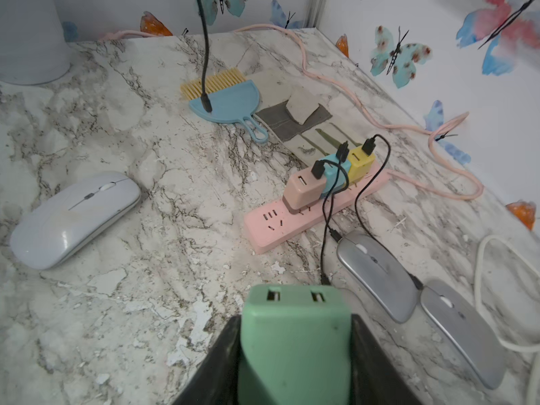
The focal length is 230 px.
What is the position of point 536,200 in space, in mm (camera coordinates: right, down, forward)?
(485, -2, 369)

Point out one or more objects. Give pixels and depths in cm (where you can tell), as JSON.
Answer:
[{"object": "blue dustpan", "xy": [234, 105], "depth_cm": 38.1}, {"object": "thin black cable", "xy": [205, 52]}, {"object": "green adapter", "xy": [294, 351], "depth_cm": 7.4}]

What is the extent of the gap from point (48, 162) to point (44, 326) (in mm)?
176

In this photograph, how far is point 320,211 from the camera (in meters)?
0.281

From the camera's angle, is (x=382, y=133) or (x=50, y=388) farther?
(x=382, y=133)

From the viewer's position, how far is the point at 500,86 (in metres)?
0.363

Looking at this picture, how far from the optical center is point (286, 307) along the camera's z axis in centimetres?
7.7

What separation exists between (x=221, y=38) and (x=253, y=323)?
0.566 metres

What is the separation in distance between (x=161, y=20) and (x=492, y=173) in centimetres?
73.8

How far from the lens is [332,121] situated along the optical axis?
0.412 m

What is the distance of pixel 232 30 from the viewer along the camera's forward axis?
1.903 ft

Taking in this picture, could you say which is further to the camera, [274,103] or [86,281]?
[274,103]

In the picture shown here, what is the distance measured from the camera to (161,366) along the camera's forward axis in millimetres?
208

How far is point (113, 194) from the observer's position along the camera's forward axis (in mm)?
257

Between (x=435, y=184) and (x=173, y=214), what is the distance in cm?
42.2

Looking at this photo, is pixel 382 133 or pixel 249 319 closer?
pixel 249 319

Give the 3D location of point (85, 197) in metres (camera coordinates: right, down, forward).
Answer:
(-0.185, -0.005, 0.246)

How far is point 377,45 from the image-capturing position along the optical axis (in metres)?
0.520
